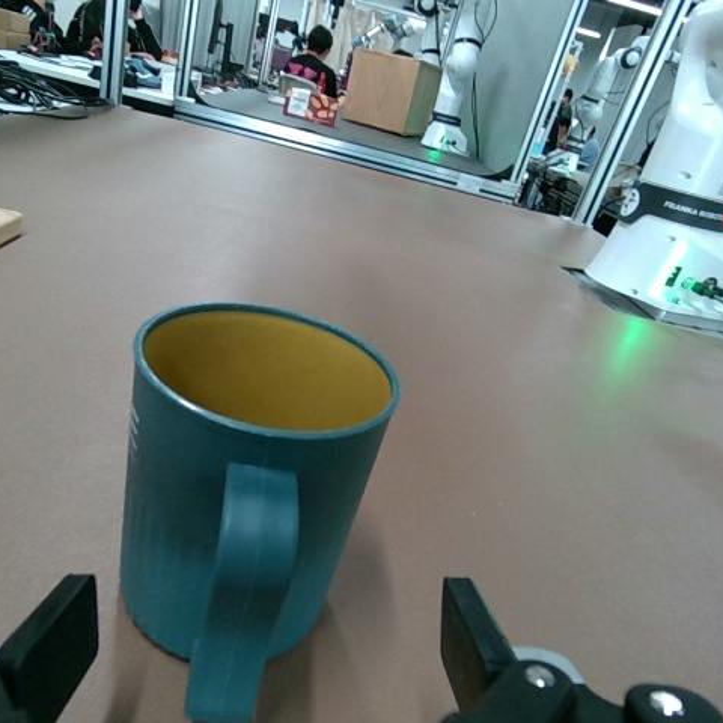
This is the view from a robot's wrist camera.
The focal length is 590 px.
Question: how far to the cup @ <252, 481> from gripper tips in each direction
Measure in m.
Answer: left 0.003; up 0.038; back 0.024

